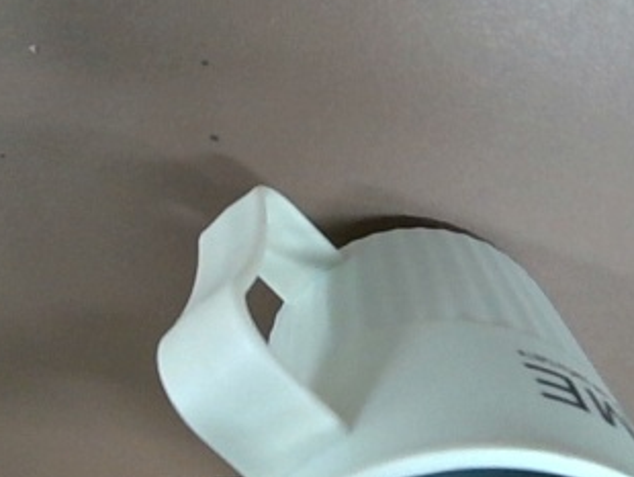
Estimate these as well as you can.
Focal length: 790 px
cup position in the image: (x=463, y=373)
